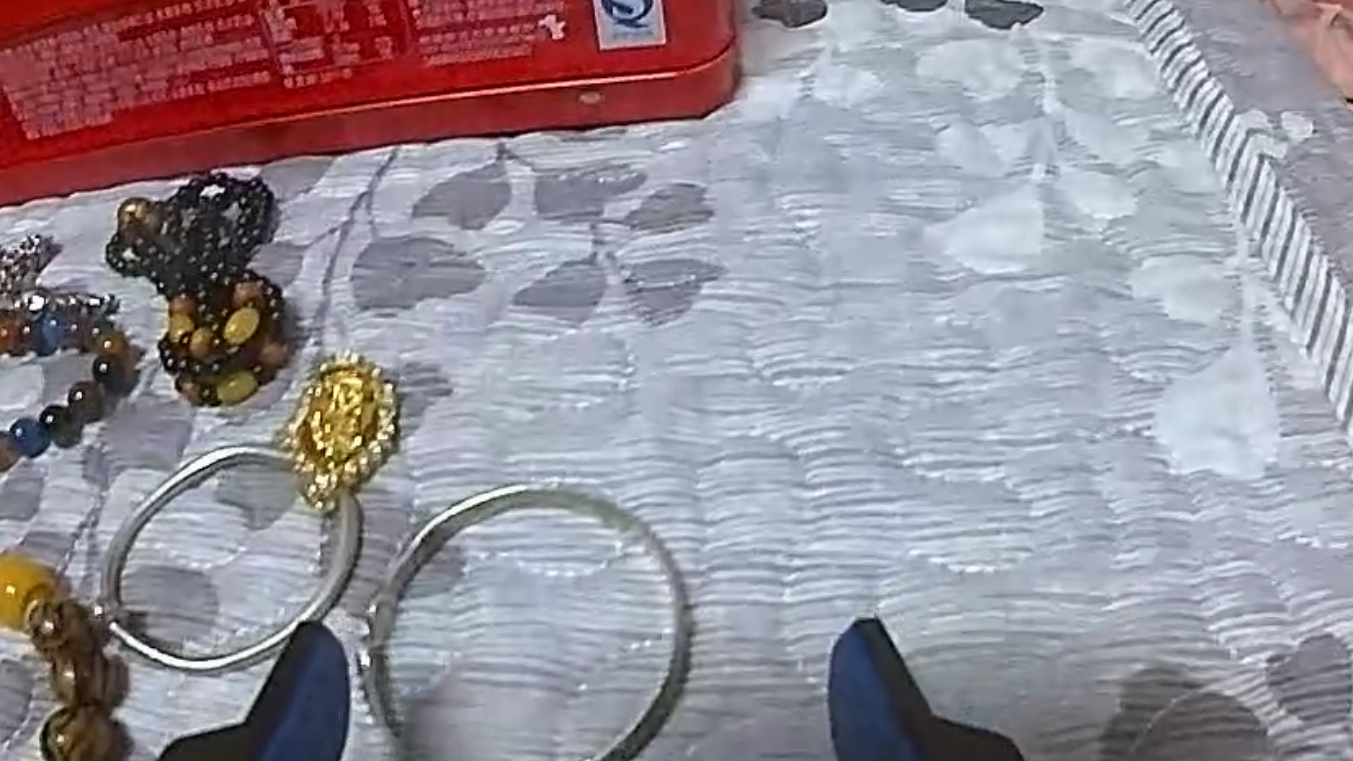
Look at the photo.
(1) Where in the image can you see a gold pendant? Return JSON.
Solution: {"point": [340, 428]}
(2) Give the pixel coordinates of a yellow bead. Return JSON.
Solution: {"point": [10, 591]}
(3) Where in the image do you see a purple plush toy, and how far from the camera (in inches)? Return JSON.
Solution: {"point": null, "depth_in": null}
